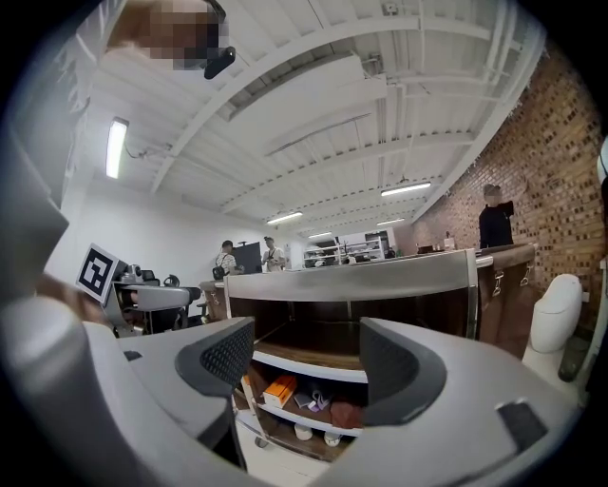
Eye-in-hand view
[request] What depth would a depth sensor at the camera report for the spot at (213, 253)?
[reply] 3.3 m
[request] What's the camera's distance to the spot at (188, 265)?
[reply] 2.7 m
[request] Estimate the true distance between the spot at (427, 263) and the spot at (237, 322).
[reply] 0.3 m
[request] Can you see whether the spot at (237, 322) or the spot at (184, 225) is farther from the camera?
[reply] The spot at (184, 225)
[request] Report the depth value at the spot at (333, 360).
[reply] 0.4 m
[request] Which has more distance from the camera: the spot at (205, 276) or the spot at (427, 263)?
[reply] The spot at (205, 276)
